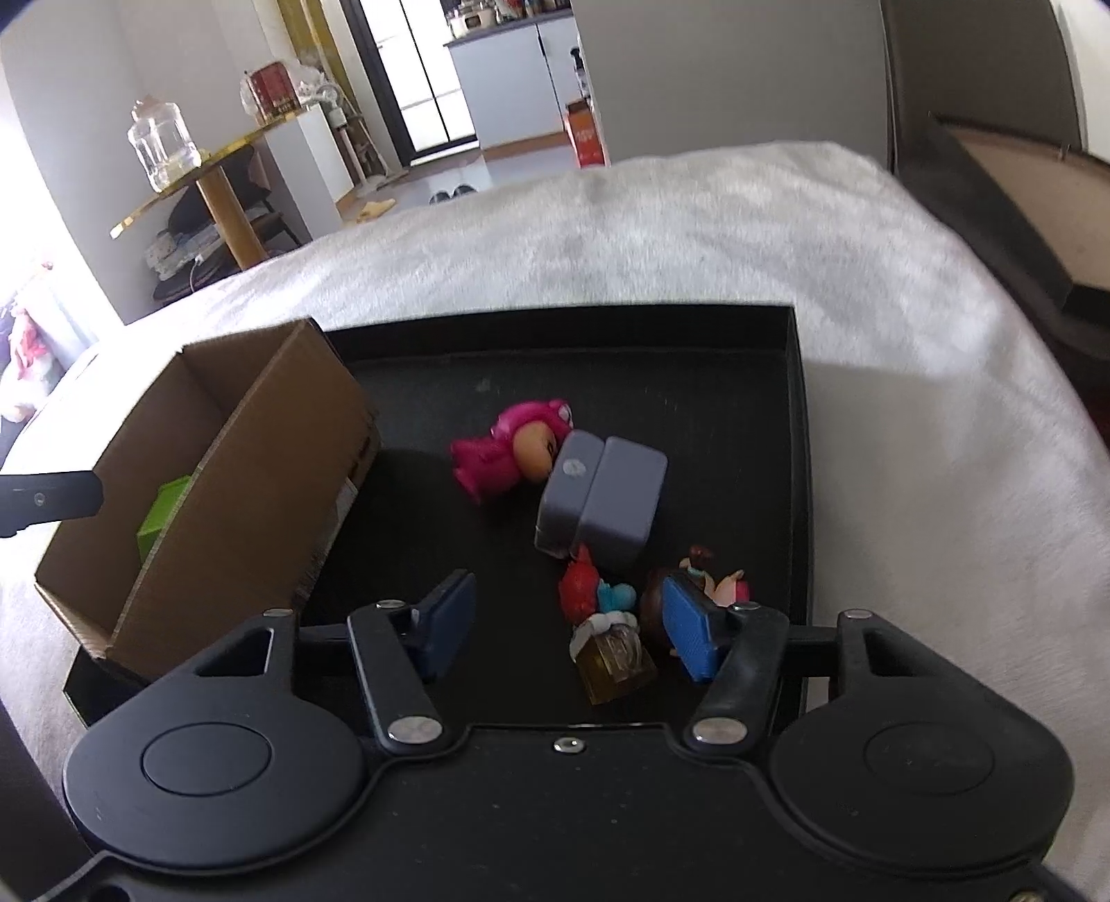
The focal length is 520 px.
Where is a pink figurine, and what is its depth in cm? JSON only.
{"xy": [522, 446], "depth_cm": 24.1}
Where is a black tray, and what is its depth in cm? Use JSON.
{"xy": [699, 383], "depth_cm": 28.0}
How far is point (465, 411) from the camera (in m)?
0.31
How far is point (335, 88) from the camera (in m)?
2.32
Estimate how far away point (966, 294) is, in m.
0.28
